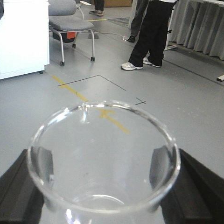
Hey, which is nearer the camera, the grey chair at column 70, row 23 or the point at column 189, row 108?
point at column 189, row 108
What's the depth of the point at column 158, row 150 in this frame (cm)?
11.8
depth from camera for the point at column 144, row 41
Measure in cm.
265.0
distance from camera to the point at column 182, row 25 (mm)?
3763
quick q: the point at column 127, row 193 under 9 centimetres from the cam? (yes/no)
No
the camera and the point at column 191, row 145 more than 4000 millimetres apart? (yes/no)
No
